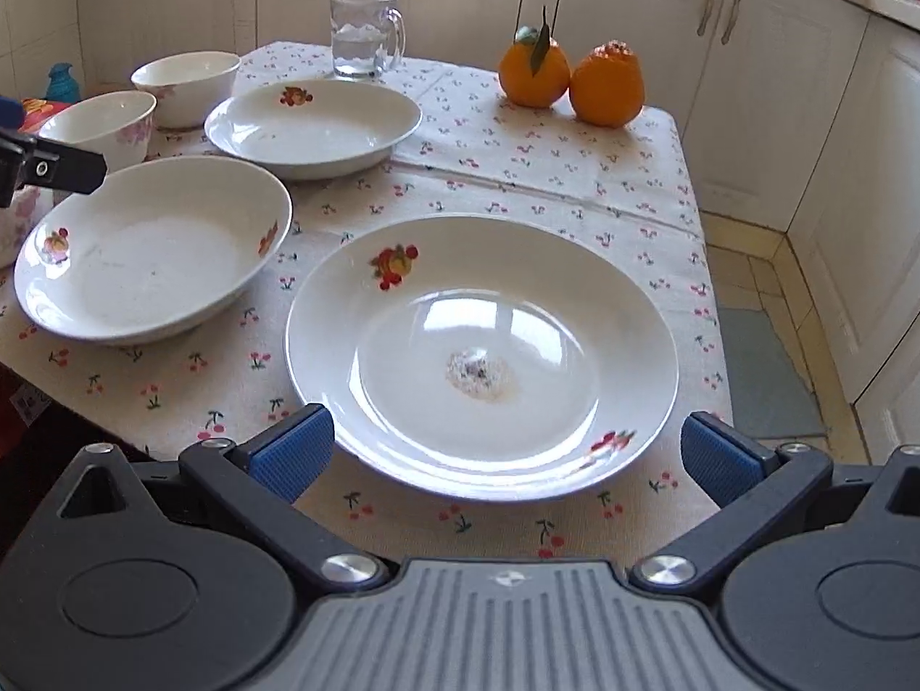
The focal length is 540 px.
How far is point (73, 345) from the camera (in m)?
0.220
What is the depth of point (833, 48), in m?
1.052
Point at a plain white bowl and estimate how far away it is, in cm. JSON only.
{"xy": [199, 86], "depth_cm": 39.2}
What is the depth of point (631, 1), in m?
1.113
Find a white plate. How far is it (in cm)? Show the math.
Location: (485, 361)
Edges: (289, 315), (673, 402)
Apparent size = √((673 - 289)² + (402 - 315)²) = 394 px
Real size ≈ 17.6 cm
Depth = focal length × real size / apparent size = 540 × 17.6 / 394 = 24.1 cm
